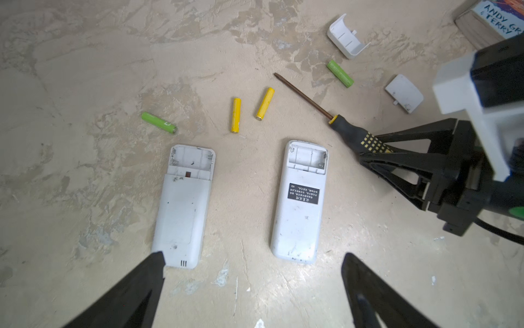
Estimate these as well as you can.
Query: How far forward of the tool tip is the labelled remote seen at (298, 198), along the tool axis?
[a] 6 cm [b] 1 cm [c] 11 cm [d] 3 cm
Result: [c] 11 cm
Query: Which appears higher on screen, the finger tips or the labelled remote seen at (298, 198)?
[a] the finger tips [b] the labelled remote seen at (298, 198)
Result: [b] the labelled remote seen at (298, 198)
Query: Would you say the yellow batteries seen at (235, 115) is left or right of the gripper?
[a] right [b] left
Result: [b] left
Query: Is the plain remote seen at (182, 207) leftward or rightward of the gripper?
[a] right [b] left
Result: [b] left
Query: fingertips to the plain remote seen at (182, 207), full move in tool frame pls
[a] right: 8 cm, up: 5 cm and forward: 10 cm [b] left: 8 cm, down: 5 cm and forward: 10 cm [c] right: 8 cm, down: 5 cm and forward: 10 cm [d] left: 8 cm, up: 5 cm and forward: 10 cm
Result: [b] left: 8 cm, down: 5 cm and forward: 10 cm
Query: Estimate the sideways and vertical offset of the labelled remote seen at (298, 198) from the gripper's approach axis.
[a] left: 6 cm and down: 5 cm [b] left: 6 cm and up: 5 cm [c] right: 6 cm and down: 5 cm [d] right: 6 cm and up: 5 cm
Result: [c] right: 6 cm and down: 5 cm
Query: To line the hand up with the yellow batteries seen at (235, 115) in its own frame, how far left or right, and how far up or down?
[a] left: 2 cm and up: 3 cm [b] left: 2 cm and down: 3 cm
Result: [a] left: 2 cm and up: 3 cm
